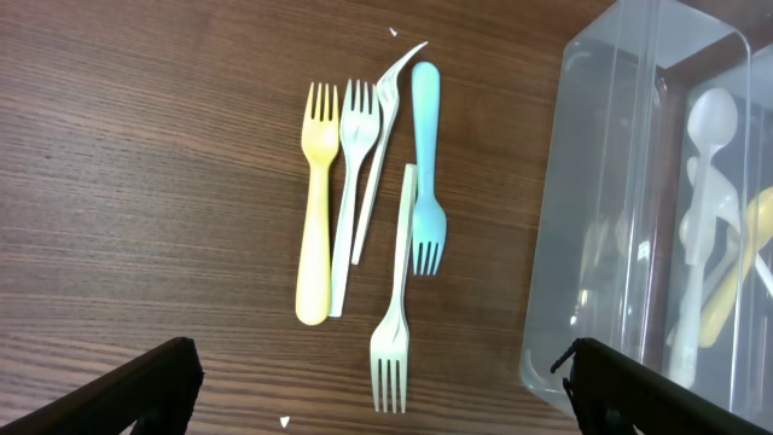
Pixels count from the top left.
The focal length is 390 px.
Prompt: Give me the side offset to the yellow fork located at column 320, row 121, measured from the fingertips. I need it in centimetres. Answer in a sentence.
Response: Centering the tool tip on the yellow fork located at column 320, row 121 calls for a sideways translation of 4.6 centimetres to the left.

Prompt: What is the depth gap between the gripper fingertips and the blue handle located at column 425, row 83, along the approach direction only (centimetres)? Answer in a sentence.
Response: The forward distance from the fingertips along the tool axis to the blue handle located at column 425, row 83 is 23.5 centimetres.

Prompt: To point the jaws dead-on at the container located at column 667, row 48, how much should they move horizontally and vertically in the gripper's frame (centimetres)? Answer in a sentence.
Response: The sideways and vertical offset from the gripper's axis to the container located at column 667, row 48 is 23.5 centimetres to the right and 5.7 centimetres up.

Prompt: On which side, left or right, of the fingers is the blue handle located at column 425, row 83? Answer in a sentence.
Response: For alignment with the blue handle located at column 425, row 83, the direction of travel is right.

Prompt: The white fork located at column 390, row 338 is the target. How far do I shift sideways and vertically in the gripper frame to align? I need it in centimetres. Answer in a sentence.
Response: In the tool frame, pointing the fingers straight at the white fork located at column 390, row 338 calls for a shift of 0.3 centimetres to the right and 11.6 centimetres down.

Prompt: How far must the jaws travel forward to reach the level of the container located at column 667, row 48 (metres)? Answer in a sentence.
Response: The approach-axis offset between the TCP and the container located at column 667, row 48 is 0.284 metres.

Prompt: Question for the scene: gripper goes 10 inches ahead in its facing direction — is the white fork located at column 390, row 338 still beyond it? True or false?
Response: False

